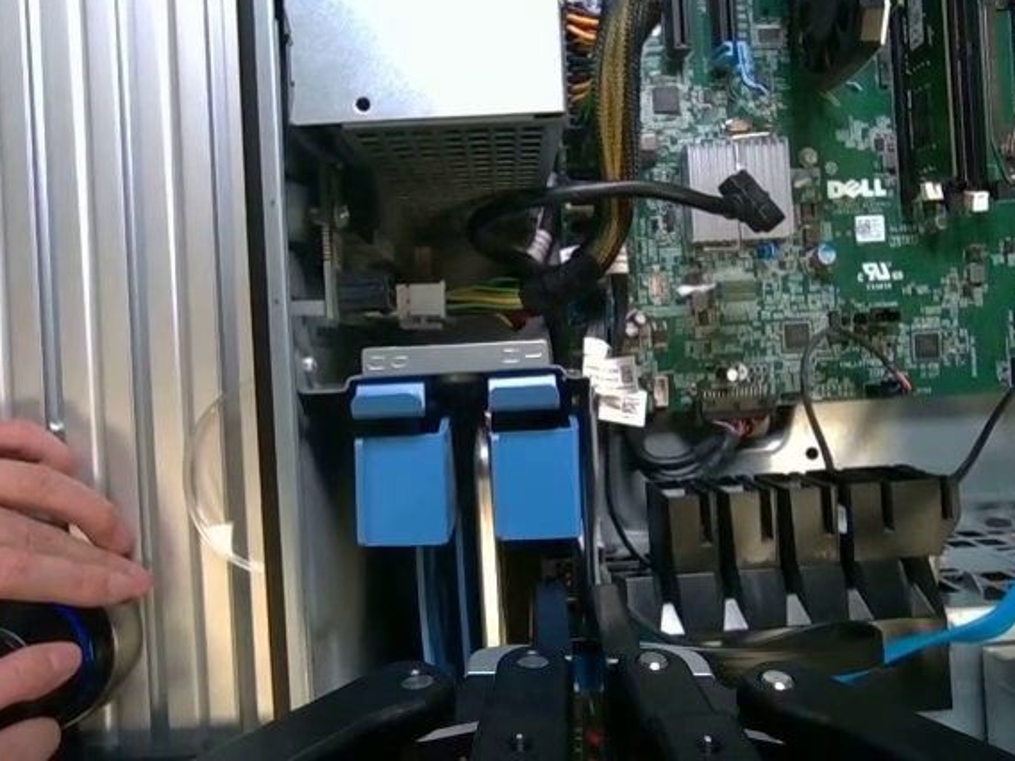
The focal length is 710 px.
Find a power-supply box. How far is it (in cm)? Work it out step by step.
Location: (427, 20)
Endpoints: (286, 60), (561, 57)
Span in pixels = √((561 - 286)² + (60 - 57)²) = 275 px
Actual span ≈ 6.3 cm
Depth = focal length · actual span / span in pixels = 710 · 6.3 / 275 = 16.3 cm
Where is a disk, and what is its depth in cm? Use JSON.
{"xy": [535, 459], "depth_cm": 17.0}
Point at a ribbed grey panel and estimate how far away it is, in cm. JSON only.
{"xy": [133, 261], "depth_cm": 33.1}
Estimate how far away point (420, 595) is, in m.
0.193
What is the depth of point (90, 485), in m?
0.329
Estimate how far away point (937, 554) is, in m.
0.235
